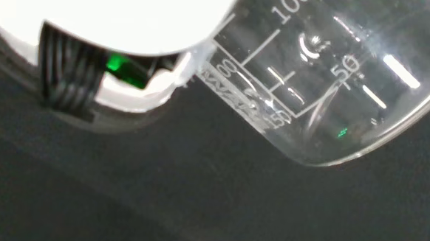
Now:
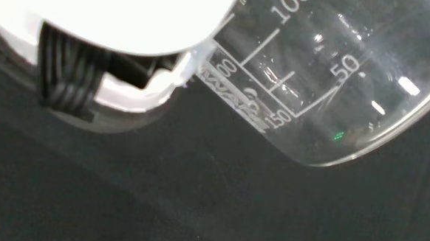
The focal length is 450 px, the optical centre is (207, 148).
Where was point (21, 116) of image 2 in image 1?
[10, 127]
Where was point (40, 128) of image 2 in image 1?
[31, 139]
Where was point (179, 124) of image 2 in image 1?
[178, 134]
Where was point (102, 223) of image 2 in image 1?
[97, 238]
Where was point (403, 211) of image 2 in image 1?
[422, 223]
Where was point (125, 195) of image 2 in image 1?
[121, 209]
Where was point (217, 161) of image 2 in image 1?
[219, 172]
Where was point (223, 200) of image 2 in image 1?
[227, 213]
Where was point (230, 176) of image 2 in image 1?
[233, 188]
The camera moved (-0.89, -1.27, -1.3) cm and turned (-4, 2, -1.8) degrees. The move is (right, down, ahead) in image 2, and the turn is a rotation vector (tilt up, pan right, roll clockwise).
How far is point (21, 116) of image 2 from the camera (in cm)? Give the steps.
Same point in image 1: (10, 127)
Lens distortion: small
Without the rotation = (10, 127) rotated by (4, -2, 1.8) degrees = (-9, 88)
Shift in x = -9 − 21 = -30 px
Pixels from centre = -9 − 207 = -216 px
Depth = (focal length × move right − pixels from centre × move ahead) / shift = (450 × (-0.89) − (-216) × (-1.3)) / (-30) = (-400.5 − 280.8) / (-30) = -681.3 / (-30) = 22.7 cm
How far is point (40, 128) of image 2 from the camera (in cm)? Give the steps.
Same point in image 1: (31, 139)
Lens distortion: small
Without the rotation = (31, 139) rotated by (4, -2, 1.8) degrees = (13, 101)
Shift in x = 13 − 40 = -27 px
Pixels from centre = 13 − 207 = -194 px
Depth = (focal length × move right − pixels from centre × move ahead) / shift = (450 × (-0.89) − (-194) × (-1.3)) / (-27) = (-400.5 − 252.2) / (-27) = -652.7 / (-27) = 24.2 cm
